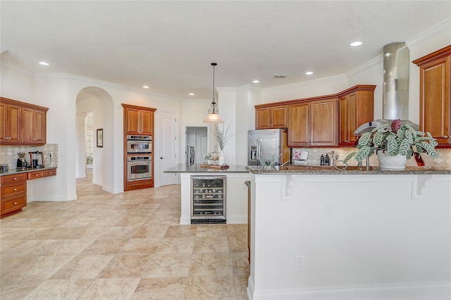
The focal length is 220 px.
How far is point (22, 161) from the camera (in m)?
4.590
